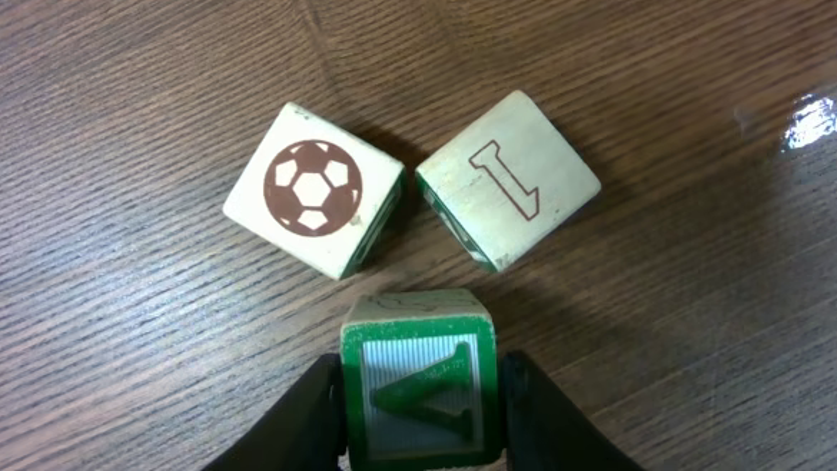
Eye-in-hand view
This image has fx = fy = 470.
Relative to the end effector, the circle falls on the left.
Before approaching the small green-printed cube @ (x=507, y=179), the arm must first move 2 cm to the right and 3 cm up.
In the wrist camera image, pointing straight at the circle requires the gripper to move up.
